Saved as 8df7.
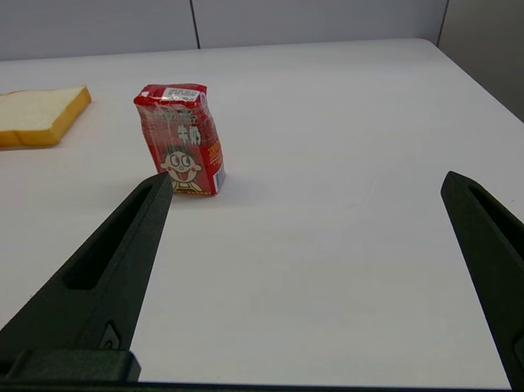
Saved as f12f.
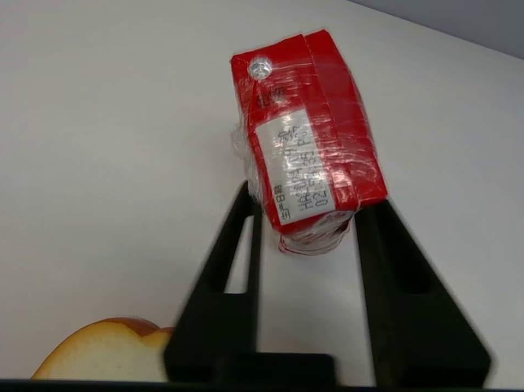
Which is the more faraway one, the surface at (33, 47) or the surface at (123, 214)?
the surface at (33, 47)
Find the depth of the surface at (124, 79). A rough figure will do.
8 inches
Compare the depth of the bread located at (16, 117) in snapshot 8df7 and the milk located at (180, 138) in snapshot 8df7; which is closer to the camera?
the milk
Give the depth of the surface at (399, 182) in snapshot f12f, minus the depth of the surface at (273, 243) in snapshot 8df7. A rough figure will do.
-2 inches
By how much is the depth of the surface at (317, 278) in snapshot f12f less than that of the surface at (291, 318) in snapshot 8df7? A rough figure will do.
1 inch
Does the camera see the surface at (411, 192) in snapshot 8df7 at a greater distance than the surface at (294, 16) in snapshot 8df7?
no
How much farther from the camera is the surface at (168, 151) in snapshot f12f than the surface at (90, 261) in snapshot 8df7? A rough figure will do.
4 inches
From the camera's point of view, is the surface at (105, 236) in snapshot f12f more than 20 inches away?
no
